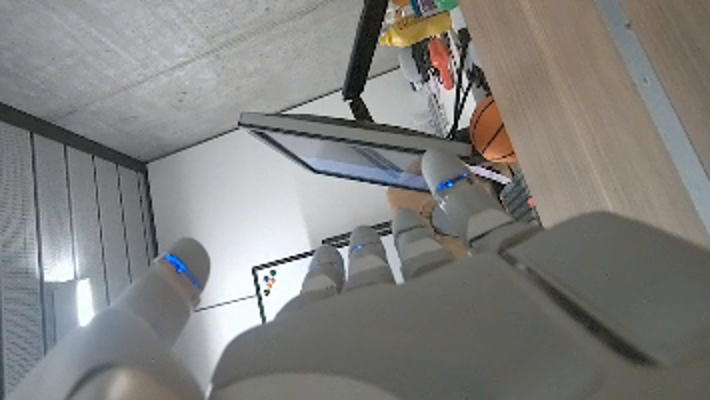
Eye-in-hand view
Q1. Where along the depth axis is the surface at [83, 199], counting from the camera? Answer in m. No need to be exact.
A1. 1.91 m

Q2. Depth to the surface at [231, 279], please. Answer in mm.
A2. 2343 mm

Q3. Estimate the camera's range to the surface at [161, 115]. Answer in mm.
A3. 2067 mm

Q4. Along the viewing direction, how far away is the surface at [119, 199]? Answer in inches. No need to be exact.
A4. 86 in

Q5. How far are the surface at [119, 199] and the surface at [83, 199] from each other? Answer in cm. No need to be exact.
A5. 28 cm

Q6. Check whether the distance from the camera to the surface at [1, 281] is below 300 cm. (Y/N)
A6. Y

